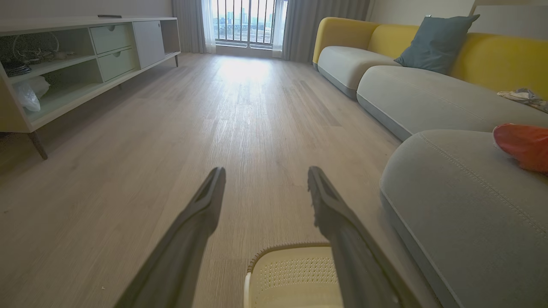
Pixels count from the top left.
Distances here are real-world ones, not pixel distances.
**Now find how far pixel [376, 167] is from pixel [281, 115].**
~69.1 centimetres

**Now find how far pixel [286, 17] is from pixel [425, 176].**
~324.4 centimetres

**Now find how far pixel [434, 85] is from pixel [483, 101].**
~24.5 centimetres

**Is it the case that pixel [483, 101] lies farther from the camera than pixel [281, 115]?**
no

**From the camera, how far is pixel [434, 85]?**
~106.9 centimetres

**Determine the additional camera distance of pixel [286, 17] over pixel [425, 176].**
~253.9 centimetres

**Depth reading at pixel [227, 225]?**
~66.3 centimetres

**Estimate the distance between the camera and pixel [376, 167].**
~102.3 centimetres

